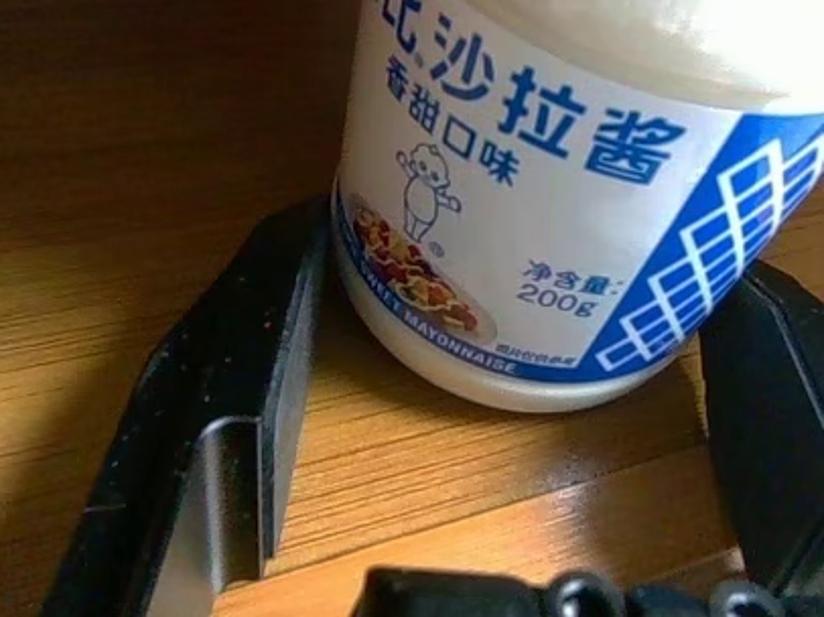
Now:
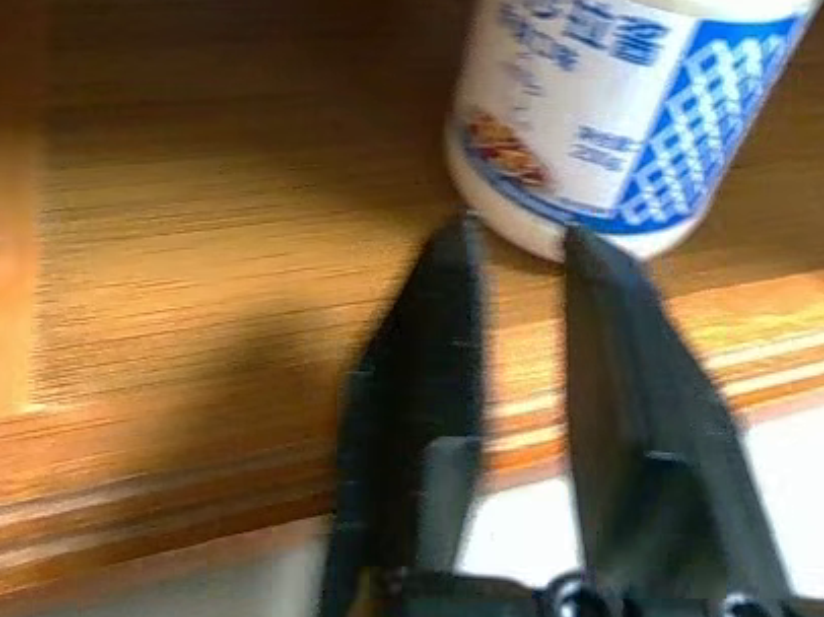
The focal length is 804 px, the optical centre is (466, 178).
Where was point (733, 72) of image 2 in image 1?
moved
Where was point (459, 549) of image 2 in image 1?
on the gripper
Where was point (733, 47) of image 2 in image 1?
moved
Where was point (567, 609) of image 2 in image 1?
on the gripper
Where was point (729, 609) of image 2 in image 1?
on the gripper
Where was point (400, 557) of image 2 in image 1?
on the gripper
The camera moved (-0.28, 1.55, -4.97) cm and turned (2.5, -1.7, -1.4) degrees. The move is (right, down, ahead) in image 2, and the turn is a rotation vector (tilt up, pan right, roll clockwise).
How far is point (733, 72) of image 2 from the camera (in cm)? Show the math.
Same point in image 1: it moved, so can't triangulate
Depth by eye: about 14.2 cm
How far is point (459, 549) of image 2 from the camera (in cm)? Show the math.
Same point in image 1: it moves with the camera, so can't triangulate
Depth by eye: about 7.1 cm
